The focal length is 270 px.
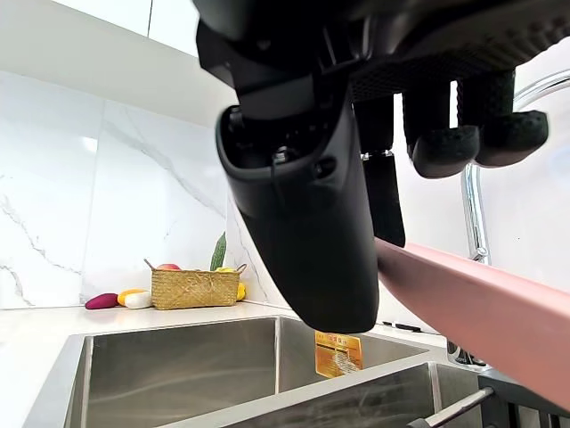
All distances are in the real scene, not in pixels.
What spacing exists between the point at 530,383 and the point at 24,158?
46.18 inches

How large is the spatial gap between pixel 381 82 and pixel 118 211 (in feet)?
3.53

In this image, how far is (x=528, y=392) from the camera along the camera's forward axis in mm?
246

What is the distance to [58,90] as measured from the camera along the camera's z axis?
904 mm

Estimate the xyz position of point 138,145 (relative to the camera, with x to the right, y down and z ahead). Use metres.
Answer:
(-0.578, -0.272, 1.025)

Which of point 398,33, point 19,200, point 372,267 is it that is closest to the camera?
point 398,33

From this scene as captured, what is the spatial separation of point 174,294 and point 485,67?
0.81 meters

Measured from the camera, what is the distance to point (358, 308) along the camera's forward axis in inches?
3.00

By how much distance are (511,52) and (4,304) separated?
111.9 centimetres

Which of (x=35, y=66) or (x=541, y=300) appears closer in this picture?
(x=541, y=300)

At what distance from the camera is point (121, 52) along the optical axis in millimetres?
829

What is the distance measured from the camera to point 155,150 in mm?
1059

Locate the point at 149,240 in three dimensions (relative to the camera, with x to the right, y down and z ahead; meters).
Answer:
(-0.515, 0.083, 0.983)

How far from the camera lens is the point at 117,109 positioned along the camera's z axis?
1008 mm

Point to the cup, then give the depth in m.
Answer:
(481, 303), 0.074 m

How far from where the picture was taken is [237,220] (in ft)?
3.50

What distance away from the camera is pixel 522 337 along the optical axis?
6.7cm

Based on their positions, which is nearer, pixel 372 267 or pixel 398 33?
pixel 398 33
